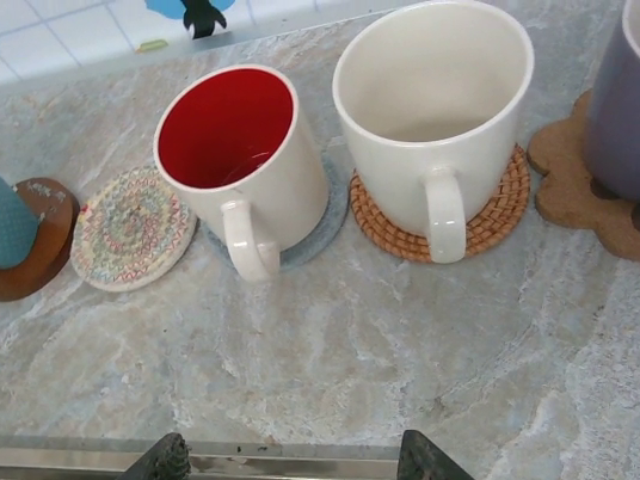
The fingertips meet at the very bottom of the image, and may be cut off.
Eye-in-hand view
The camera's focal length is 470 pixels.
Counting only the direction the gripper points, the red-lined cup at pixel [237, 154] is ahead of the jaw tips by 24.6 cm.
Your fingertips get to the lavender cup at pixel [621, 142] if you move the hand 15.8 cm right, 3.8 cm up and 16.1 cm forward.
The round woven coaster at pixel [502, 214] sits 22.9 cm from the gripper's fingertips.
In this camera frame, the fingers aim at the red-lined cup at pixel [237, 154] once they move up.
The red-lined cup at pixel [237, 154] is positioned to the gripper's left.
